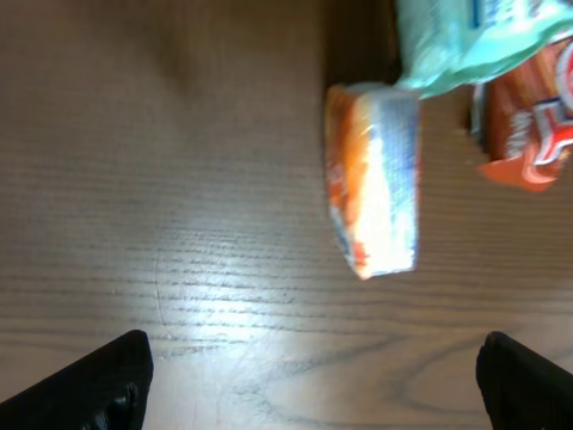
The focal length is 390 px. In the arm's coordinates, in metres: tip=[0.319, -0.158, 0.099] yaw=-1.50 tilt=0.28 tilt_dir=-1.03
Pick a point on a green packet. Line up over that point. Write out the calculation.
Green packet: at (467, 37)
Going straight down, the gripper lands at: (259, 214)
Error right in the picture ≈ 0.083 m
Error up in the picture ≈ 0.081 m
Picture right, in the arm's axes = (cos(yaw), sin(yaw)) = (cos(-1.50), sin(-1.50)) = (0.071, -0.997)
Picture up, in the arm's axes = (-sin(yaw), cos(yaw)) = (0.997, 0.071)
Move = error right · picture right + error up · picture up = 0.083 · (0.071, -0.997) + 0.081 · (0.997, 0.071) = (0.087, -0.077) m
Target = tip + move = (0.319, -0.158) + (0.087, -0.077) = (0.406, -0.235) m
Distance to move = √(0.087² + (-0.077)²) = 0.116 m
Lined up before moving (within 0.02 m)? 0.116 ≥ 0.02, so no
